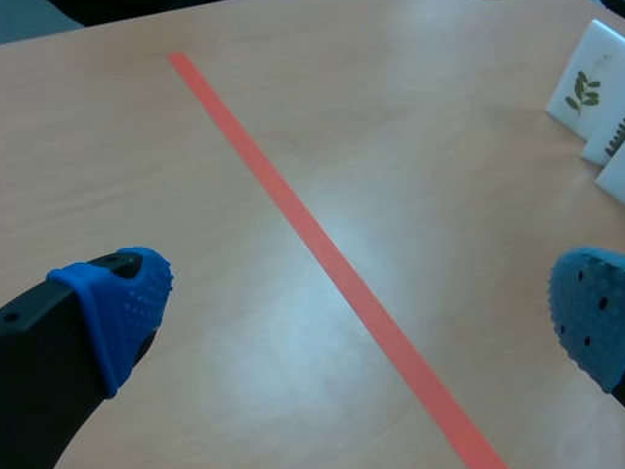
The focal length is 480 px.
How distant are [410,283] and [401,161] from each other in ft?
0.402

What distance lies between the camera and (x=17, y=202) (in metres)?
0.366

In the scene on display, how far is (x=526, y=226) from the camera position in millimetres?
376

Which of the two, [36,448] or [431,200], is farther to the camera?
[431,200]

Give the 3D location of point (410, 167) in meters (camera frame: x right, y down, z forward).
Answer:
(0.084, -0.057, 0.408)

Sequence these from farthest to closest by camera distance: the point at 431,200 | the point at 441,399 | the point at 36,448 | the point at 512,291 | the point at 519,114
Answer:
the point at 519,114, the point at 431,200, the point at 512,291, the point at 441,399, the point at 36,448

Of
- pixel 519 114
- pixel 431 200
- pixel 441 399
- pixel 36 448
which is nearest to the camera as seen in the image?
pixel 36 448

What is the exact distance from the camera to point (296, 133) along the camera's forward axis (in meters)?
0.427

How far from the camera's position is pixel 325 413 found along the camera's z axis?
281 millimetres

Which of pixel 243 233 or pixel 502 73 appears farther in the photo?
pixel 502 73

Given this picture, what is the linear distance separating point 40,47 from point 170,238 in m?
0.289

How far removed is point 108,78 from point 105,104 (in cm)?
3.8

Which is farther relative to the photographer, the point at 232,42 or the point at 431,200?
the point at 232,42

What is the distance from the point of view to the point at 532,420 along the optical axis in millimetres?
284

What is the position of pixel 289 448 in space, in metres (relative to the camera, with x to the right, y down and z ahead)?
(-0.013, 0.121, 0.268)

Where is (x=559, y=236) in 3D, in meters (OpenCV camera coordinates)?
(0.195, 0.001, 0.372)

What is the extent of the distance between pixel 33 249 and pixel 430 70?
0.395 m

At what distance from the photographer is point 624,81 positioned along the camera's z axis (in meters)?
0.405

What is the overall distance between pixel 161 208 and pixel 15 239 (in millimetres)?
103

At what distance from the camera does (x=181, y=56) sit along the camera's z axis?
0.487 meters

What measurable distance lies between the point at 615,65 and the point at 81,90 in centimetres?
47.8

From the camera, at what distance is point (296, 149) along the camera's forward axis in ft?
1.362

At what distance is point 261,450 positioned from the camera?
0.876 ft
